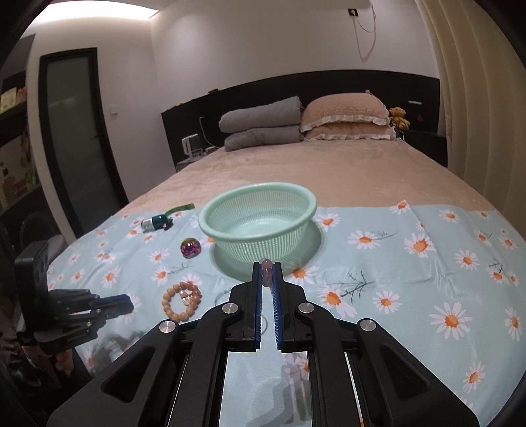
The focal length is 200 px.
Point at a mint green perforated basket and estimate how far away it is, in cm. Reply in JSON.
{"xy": [256, 221], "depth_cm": 45.2}
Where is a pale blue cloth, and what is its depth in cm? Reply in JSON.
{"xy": [411, 292], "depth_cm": 20.6}
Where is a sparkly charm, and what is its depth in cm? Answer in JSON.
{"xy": [190, 246], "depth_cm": 38.7}
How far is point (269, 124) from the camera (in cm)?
136.3
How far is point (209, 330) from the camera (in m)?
0.063
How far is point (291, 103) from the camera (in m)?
1.289
